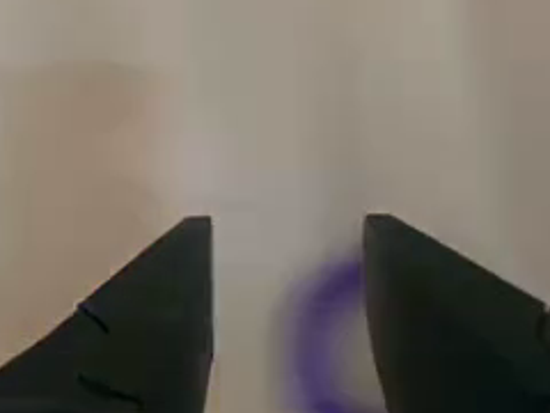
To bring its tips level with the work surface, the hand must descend 8.1 centimeters.
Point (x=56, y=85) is 0.0 centimeters above the work surface.
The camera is 19.0 centimeters above the work surface.
